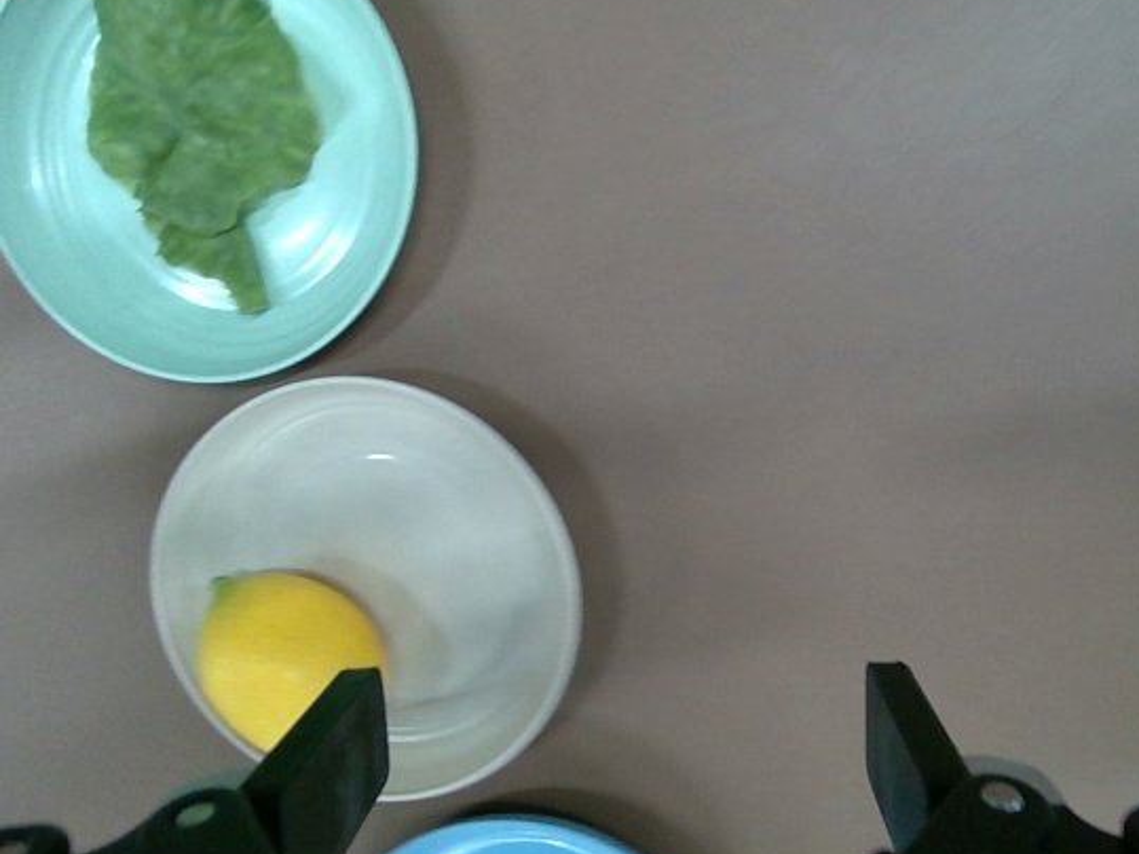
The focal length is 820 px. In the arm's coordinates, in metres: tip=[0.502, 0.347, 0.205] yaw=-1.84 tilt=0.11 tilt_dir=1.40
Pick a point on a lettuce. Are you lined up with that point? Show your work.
Lettuce: at (203, 119)
Spot straight below the gripper: (703, 453)
Gap right in the image ≈ -0.215 m
Gap up in the image ≈ 0.149 m
Image right, in the arm's axes = (cos(yaw), sin(yaw)) = (cos(-1.84), sin(-1.84)) = (-0.266, -0.964)
Image up, in the arm's axes = (-sin(yaw), cos(yaw)) = (0.964, -0.266)
Move = gap right · image right + gap up · image up = -0.215 · (-0.266, -0.964) + 0.149 · (0.964, -0.266) = (0.201, 0.168) m
Target = tip + move = (0.502, 0.347) + (0.201, 0.168) = (0.703, 0.515) m
Length of the move = √(0.201² + 0.168²) = 0.262 m
Lined up (within 0.02 m)? 0.262 ≥ 0.02, so no
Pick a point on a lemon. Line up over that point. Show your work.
Lemon: at (279, 628)
Spot straight below the gripper: (703, 453)
Gap right in the image ≈ -0.174 m
Gap up in the image ≈ -0.066 m
Image right, in the arm's axes = (cos(yaw), sin(yaw)) = (cos(-1.84), sin(-1.84)) = (-0.266, -0.964)
Image up, in the arm's axes = (-sin(yaw), cos(yaw)) = (0.964, -0.266)
Move = gap right · image right + gap up · image up = -0.174 · (-0.266, -0.964) + (-0.066) · (0.964, -0.266) = (-0.017, 0.185) m
Target = tip + move = (0.502, 0.347) + (-0.017, 0.185) = (0.485, 0.532) m
Length of the move = √((-0.017)² + 0.185²) = 0.186 m
Lined up to begin with (within 0.02 m)? 0.186 ≥ 0.02, so no
